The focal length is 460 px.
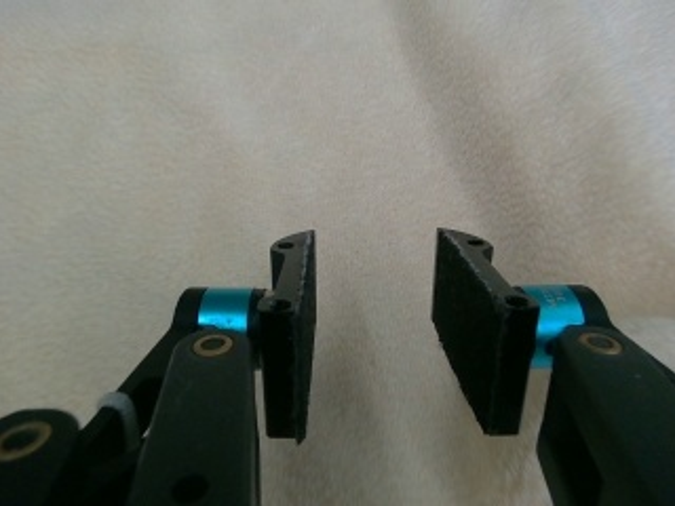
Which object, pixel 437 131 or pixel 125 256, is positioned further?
pixel 437 131

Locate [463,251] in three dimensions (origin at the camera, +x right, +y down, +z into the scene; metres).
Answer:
(0.026, 0.000, 0.095)

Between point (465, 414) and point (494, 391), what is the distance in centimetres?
6.1

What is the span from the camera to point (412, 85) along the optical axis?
173mm

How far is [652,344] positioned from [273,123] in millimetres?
144

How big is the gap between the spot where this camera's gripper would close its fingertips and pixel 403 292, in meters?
0.04

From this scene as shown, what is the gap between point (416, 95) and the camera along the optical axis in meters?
0.17

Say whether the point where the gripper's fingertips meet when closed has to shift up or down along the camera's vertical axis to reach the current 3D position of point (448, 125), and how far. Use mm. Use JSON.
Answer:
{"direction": "up", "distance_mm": 55}

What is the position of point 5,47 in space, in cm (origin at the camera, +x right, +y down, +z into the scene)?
(-12.5, -7.7, 16.8)

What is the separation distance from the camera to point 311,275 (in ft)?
0.32

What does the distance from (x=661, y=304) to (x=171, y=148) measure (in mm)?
169

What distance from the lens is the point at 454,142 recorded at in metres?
0.17

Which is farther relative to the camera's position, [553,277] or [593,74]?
[593,74]

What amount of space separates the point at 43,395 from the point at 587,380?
5.33 inches

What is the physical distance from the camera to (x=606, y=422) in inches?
2.20

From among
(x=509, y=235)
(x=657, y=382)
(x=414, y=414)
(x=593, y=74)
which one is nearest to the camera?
(x=657, y=382)

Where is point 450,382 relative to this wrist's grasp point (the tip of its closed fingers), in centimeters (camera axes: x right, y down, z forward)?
(2.7, 3.0, 2.4)

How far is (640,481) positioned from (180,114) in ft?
0.53

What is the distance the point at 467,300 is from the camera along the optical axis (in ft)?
0.29

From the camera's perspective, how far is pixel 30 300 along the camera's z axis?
13.5 cm

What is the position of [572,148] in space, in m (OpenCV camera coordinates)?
(0.085, -0.038, 0.166)

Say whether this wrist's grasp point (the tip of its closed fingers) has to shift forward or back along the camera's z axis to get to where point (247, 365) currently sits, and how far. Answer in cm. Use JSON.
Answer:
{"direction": "back", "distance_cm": 4.6}

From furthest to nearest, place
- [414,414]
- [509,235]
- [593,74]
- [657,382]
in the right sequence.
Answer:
[593,74] > [509,235] > [414,414] > [657,382]

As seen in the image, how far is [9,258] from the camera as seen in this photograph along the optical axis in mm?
139

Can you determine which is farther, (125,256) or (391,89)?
(391,89)

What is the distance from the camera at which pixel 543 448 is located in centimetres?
7.5

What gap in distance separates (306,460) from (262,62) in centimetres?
13.9
